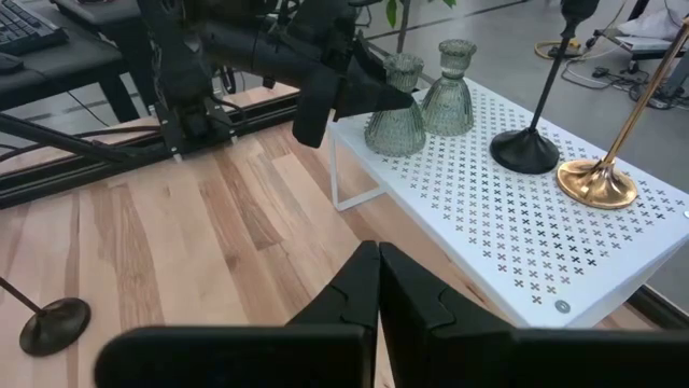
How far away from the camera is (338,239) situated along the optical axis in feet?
1.64

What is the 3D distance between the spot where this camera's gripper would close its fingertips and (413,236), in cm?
40.4

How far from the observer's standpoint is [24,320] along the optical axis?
42.4 centimetres

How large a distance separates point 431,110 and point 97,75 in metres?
0.89

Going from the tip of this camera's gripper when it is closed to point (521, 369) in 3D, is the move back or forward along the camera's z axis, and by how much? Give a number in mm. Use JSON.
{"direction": "back", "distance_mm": 73}

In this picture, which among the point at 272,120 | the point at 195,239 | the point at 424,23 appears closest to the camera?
the point at 195,239

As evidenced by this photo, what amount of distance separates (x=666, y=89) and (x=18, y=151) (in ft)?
11.17

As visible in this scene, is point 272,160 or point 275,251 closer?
point 275,251

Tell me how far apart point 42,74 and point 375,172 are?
88.6 cm

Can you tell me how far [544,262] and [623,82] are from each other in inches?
121.84

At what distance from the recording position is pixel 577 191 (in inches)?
12.74

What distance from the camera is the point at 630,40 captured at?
2740 mm

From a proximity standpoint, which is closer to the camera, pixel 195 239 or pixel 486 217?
pixel 486 217

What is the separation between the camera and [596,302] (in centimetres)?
25.3

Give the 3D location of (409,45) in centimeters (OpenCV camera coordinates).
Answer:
(59.7, -140.2, 326.5)

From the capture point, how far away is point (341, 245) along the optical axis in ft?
1.62

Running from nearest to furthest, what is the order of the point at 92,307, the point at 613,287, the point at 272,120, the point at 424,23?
the point at 613,287 → the point at 92,307 → the point at 272,120 → the point at 424,23

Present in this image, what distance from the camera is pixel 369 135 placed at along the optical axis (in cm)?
39.1

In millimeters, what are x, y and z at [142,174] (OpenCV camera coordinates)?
(-361, -40, 622)

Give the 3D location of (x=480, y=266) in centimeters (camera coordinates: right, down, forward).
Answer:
(10.6, 5.5, 27.6)

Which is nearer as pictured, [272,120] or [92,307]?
[92,307]

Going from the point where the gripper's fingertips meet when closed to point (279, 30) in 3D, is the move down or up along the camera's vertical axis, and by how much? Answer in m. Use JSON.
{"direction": "up", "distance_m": 0.157}

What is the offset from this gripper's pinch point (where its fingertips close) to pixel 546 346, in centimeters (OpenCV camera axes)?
(1.0, -0.4, -7.4)

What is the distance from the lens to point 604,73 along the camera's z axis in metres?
2.67

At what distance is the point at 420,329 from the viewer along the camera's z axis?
0.06m

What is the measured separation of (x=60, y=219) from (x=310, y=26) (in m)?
0.52

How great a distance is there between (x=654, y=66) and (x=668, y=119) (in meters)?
0.73
